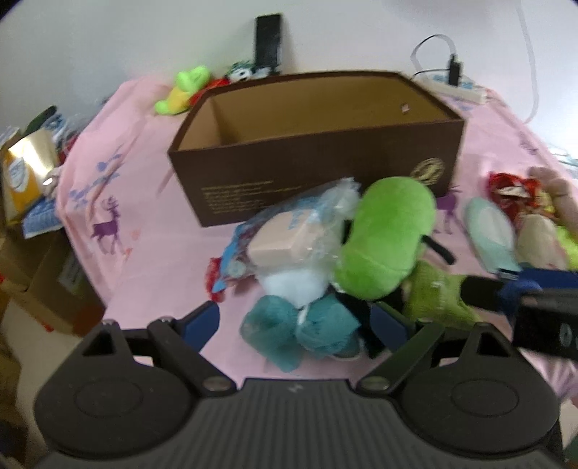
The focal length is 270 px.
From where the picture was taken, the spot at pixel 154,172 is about 42 cm away.
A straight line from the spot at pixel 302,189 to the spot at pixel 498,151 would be 39 cm long.
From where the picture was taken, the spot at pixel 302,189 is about 26 cm away.
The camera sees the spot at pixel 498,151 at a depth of 37 cm.
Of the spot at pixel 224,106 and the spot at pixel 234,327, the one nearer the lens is the spot at pixel 234,327.
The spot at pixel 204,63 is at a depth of 62 cm.
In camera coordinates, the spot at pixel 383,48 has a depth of 56 cm.
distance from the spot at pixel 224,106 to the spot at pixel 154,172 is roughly 18 cm
